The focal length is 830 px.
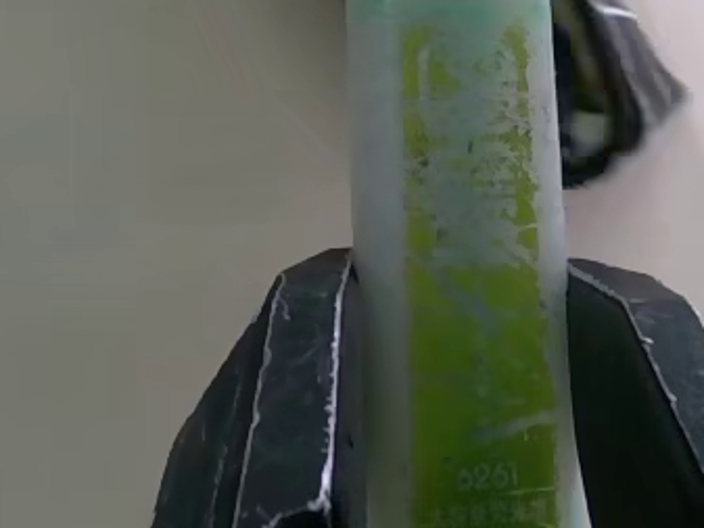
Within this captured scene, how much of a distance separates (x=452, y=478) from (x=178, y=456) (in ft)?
0.116

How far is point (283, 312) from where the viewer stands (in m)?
0.080

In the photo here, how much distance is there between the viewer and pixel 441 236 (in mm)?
89

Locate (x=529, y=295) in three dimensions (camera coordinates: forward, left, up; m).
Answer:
(0.089, -0.019, -0.003)

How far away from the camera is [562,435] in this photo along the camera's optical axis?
89 millimetres

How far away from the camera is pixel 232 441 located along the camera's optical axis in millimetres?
64

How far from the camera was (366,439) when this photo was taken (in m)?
0.089

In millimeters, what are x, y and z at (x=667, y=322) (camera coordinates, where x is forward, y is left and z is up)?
(75, -29, -5)

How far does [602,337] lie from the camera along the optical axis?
0.081 metres

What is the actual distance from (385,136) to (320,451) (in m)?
0.041

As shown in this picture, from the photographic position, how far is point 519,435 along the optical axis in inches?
3.50

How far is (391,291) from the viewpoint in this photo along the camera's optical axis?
0.295ft

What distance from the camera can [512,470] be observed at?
0.089 m

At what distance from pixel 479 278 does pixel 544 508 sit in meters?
0.025

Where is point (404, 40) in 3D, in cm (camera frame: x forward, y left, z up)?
(9.1, -0.6, 2.5)

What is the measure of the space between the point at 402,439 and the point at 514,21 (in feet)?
0.158
